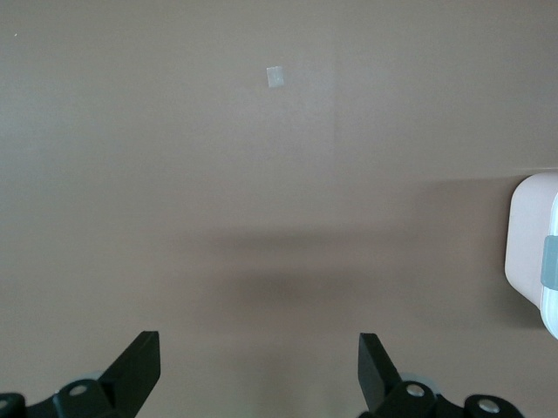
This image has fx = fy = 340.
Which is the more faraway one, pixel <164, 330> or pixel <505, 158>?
pixel <164, 330>
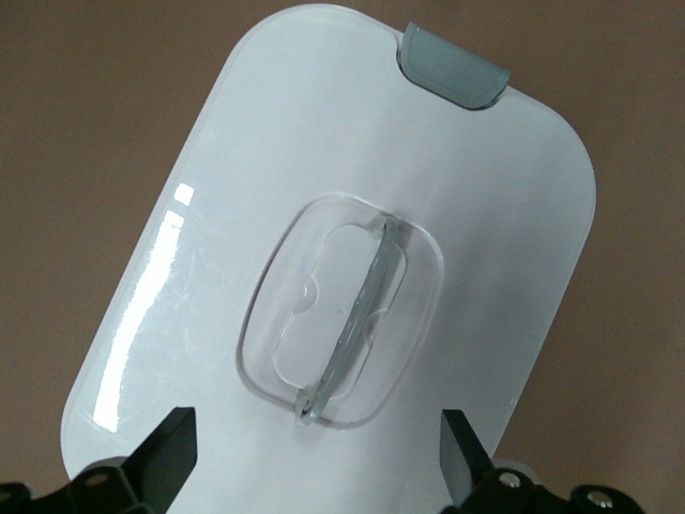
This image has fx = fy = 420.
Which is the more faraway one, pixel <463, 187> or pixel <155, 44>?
pixel <155, 44>
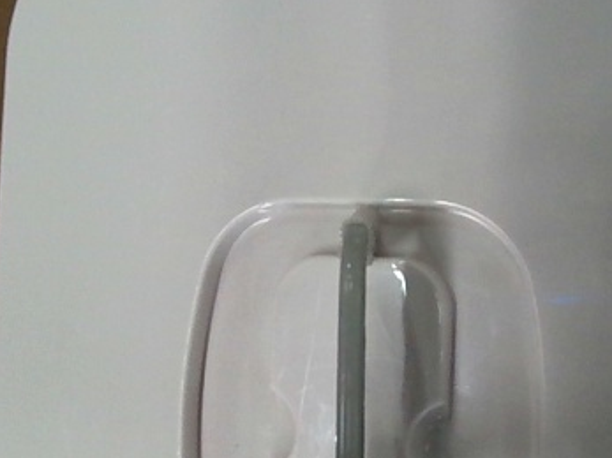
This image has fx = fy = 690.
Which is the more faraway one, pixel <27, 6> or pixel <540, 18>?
pixel <27, 6>
